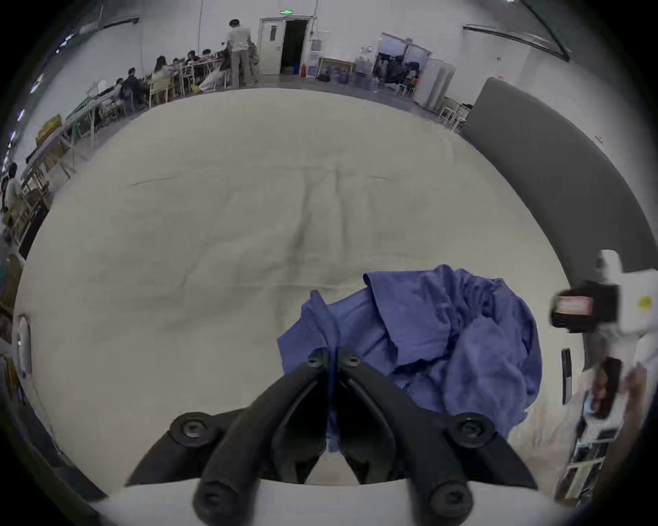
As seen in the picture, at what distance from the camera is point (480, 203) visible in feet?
1.338

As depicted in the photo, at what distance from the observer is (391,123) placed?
592mm

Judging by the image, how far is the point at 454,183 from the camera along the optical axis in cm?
42.6

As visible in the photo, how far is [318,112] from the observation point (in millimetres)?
526

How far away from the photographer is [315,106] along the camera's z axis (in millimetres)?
566

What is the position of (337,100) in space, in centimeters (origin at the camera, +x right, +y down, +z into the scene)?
(3.5, -72.7, 67.2)

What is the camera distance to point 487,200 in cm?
43.2

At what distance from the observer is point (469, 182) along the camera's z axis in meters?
0.465

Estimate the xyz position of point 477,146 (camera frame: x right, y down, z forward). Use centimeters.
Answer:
(86.3, -68.6, 78.3)

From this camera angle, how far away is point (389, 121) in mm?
604

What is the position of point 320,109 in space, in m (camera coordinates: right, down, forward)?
(-0.032, -0.545, 0.548)

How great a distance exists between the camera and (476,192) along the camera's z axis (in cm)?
43.7
